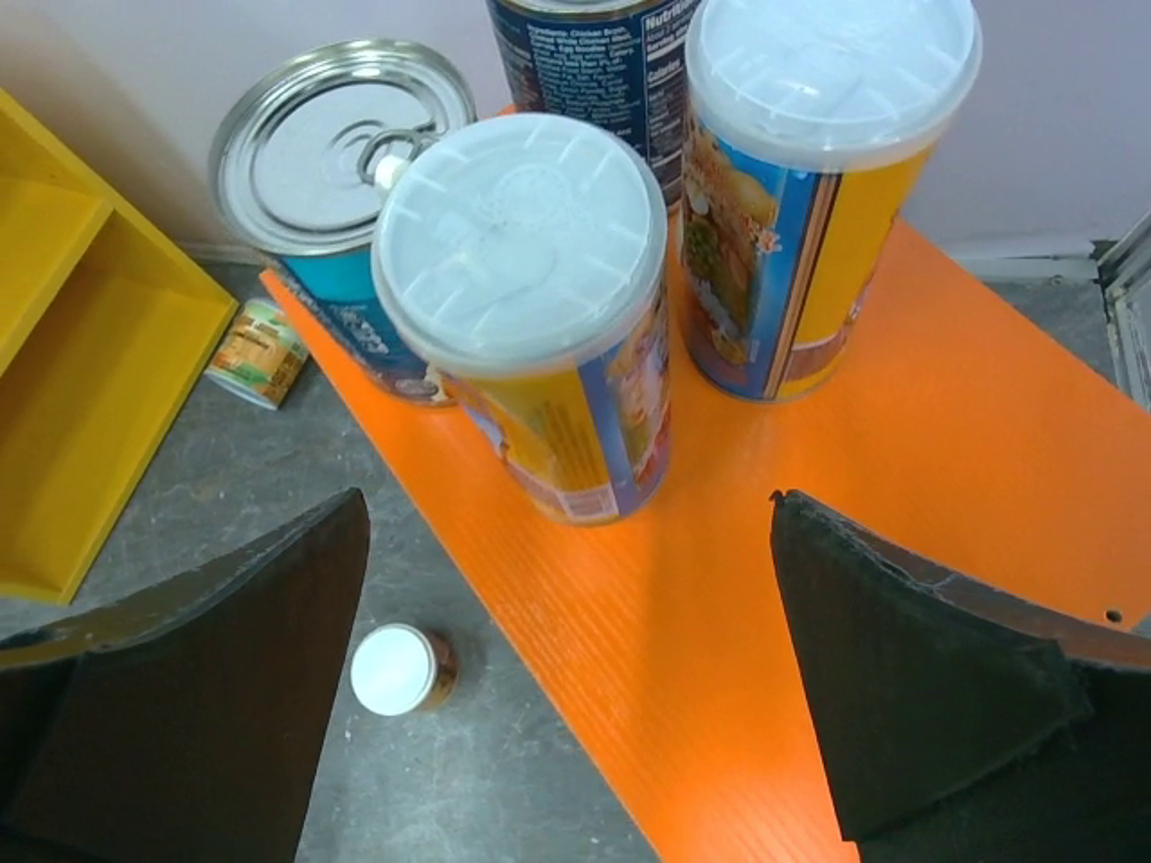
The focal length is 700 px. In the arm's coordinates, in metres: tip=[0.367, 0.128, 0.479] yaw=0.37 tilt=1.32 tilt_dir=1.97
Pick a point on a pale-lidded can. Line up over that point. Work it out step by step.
Pale-lidded can: at (313, 142)
Where the gripper would land: (615, 613)
Error right in the image ≈ -0.081 m
Error up in the image ≈ 0.128 m
Image right, in the arm's axes = (cos(yaw), sin(yaw)) = (cos(0.37), sin(0.37)) = (0.932, 0.362)
Image up, in the arm's axes = (-sin(yaw), cos(yaw)) = (-0.362, 0.932)
Move = error right × image right + error up × image up = -0.081 × (0.932, 0.362) + 0.128 × (-0.362, 0.932) = (-0.122, 0.090) m
Goal = tip + move = (0.367, 0.128) + (-0.122, 0.090) = (0.245, 0.218) m
Distance to move = √((-0.122)² + 0.090²) = 0.152 m
Lined up to begin with (within 0.02 m)? 0.152 ≥ 0.02, so no
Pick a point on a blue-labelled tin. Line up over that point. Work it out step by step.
Blue-labelled tin: at (594, 62)
Where the gripper would land: (615, 613)
Error right in the image ≈ 0.006 m, ignoring height (the point only appears left of the landing spot because of the viewpoint)
Error up in the image ≈ 0.166 m
Image right, in the arm's axes = (cos(yaw), sin(yaw)) = (cos(0.37), sin(0.37)) = (0.932, 0.362)
Image up, in the arm's axes = (-sin(yaw), cos(yaw)) = (-0.362, 0.932)
Move = error right × image right + error up × image up = 0.006 × (0.932, 0.362) + 0.166 × (-0.362, 0.932) = (-0.054, 0.157) m
Goal = tip + move = (0.367, 0.128) + (-0.054, 0.157) = (0.313, 0.285) m
Distance to move = √((-0.054)² + 0.157²) = 0.166 m
Lined up to begin with (within 0.02 m)? 0.166 ≥ 0.02, so no
